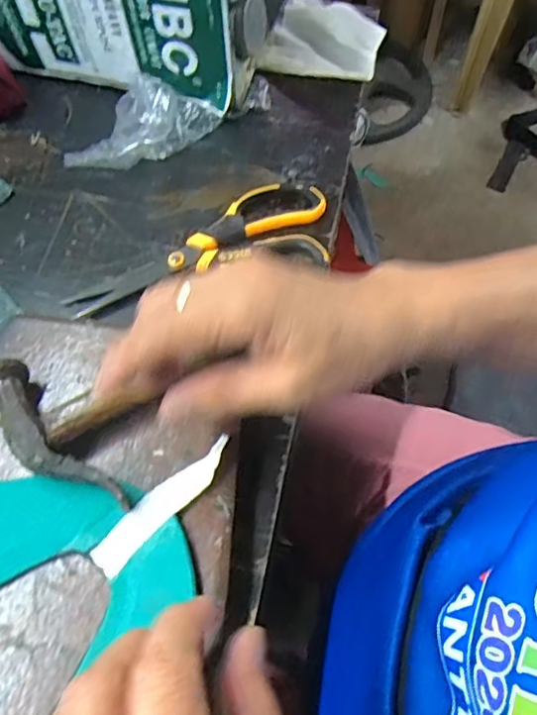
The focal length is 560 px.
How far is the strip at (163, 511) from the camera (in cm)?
30.5
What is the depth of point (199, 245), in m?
0.399
